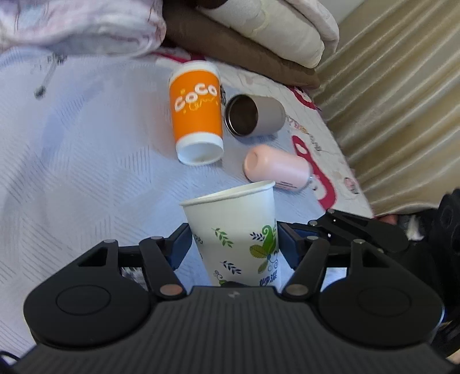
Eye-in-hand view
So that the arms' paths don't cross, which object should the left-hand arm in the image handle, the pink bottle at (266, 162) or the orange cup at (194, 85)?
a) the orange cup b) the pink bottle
a
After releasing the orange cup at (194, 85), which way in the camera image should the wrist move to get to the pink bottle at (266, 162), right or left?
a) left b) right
b
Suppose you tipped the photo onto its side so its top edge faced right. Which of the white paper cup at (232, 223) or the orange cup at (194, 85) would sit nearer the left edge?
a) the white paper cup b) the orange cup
a
